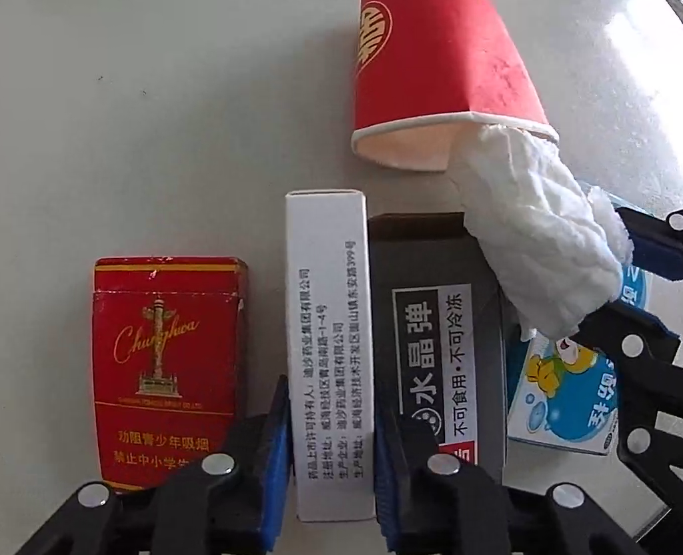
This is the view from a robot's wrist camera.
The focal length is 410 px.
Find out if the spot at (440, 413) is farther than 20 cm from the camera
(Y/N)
N

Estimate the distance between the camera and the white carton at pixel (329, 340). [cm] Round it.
10

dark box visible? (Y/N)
Y

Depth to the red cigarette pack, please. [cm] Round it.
13

